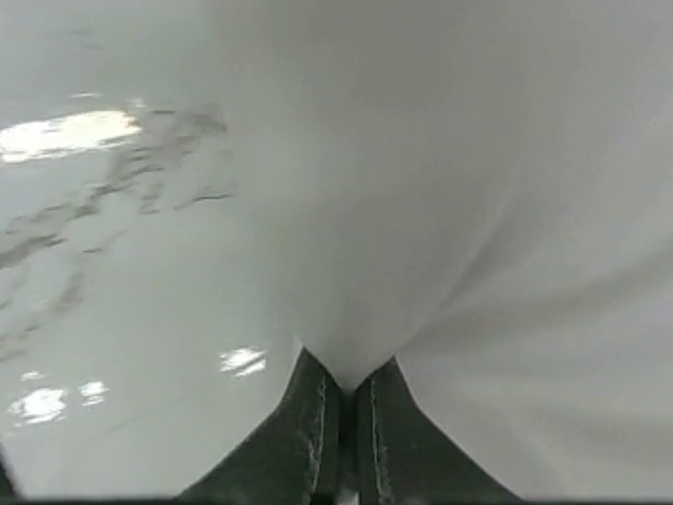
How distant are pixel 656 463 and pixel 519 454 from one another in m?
0.04

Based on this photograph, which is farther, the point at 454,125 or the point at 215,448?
the point at 215,448

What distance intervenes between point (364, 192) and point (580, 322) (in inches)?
2.59

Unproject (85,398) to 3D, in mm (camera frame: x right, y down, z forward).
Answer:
(-59, 35, 179)

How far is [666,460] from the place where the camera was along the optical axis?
206 mm

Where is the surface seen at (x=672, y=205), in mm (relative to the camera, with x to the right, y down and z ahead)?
(79, -11, 172)

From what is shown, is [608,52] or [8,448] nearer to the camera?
[608,52]

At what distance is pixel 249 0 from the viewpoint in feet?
0.48

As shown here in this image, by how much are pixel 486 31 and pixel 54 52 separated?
0.280ft

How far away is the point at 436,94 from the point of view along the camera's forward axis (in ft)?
0.52

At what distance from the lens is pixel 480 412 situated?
0.19m

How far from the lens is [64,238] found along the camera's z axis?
0.16 meters

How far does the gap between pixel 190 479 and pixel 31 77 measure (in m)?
0.11

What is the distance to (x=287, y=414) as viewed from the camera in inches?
4.17

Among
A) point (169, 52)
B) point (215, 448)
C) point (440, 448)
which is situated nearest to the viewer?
point (440, 448)

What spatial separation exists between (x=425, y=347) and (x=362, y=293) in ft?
0.07

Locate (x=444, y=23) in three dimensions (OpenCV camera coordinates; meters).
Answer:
(0.022, -0.046, 0.151)

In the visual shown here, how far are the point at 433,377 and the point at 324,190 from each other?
5.7 centimetres

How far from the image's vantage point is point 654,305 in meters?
0.18

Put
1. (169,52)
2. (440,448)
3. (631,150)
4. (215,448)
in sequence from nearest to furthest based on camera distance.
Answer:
(440,448), (169,52), (631,150), (215,448)

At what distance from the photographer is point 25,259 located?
16.2cm

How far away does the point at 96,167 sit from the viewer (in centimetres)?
15.5
